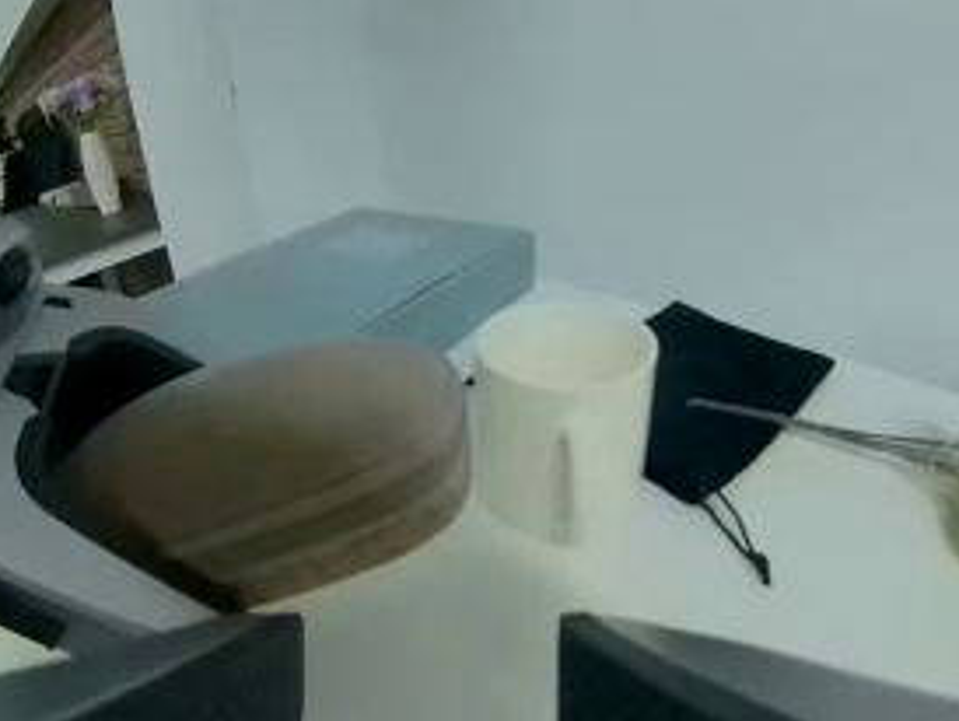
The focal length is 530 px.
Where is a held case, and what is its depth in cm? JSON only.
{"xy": [264, 467], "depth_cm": 13.1}
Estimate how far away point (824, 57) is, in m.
0.316
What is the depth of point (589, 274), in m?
0.544
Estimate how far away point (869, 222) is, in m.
0.338
